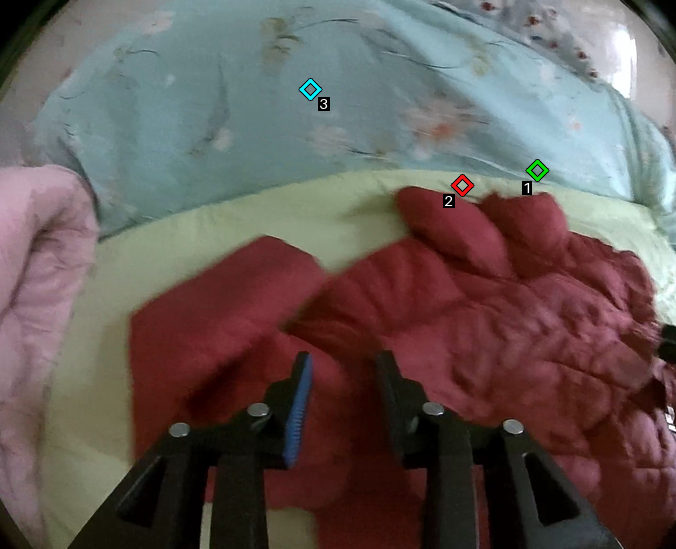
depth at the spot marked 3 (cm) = 29
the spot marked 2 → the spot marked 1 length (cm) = 15
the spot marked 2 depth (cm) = 34
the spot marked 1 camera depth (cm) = 33
